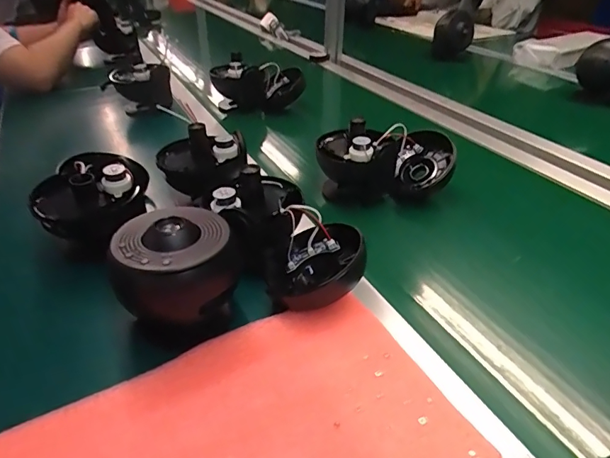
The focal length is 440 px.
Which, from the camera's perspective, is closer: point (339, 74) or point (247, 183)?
point (247, 183)

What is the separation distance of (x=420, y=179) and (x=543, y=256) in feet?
0.788

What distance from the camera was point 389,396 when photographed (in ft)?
1.207

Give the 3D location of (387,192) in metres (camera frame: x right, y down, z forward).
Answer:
(0.116, -0.052, 0.630)

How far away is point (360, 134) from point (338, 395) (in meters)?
0.358

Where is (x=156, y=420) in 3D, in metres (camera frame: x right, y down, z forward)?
(-0.117, 0.152, 0.353)

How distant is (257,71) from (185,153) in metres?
0.330

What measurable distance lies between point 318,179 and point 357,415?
52.5 centimetres

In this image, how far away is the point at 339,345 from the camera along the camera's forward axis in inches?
16.21

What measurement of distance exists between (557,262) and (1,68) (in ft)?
4.104

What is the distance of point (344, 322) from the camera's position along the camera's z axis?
0.434 metres

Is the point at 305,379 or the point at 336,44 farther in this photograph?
the point at 336,44

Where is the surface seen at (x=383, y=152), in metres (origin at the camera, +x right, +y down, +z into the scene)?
(0.102, -0.099, 0.575)

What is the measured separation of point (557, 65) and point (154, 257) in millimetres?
1209

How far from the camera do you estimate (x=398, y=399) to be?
0.366 m

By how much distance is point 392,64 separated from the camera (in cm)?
147.2

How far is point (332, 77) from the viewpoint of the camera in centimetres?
124.5

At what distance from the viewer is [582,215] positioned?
0.670 m

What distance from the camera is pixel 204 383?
1.256ft

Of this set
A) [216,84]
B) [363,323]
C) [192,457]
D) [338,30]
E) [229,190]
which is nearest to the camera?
[192,457]

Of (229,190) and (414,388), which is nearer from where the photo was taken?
(414,388)

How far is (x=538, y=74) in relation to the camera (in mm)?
1203

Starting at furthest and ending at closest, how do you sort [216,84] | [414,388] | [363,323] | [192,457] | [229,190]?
[216,84], [229,190], [363,323], [414,388], [192,457]
